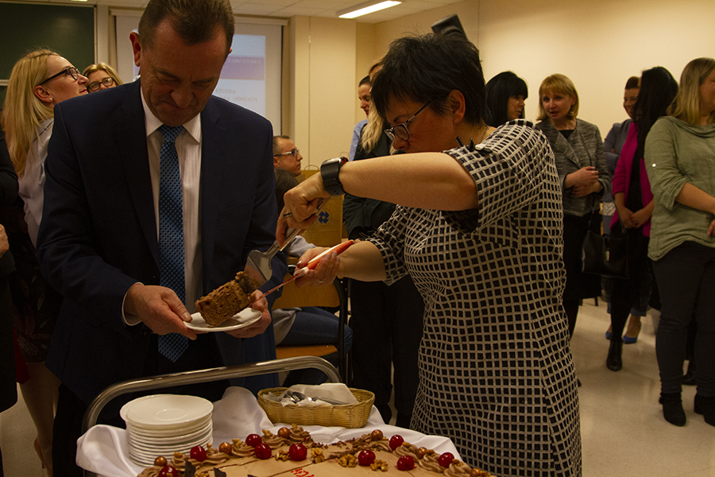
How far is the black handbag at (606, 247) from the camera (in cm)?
365.2
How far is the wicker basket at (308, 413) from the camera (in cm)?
132.1
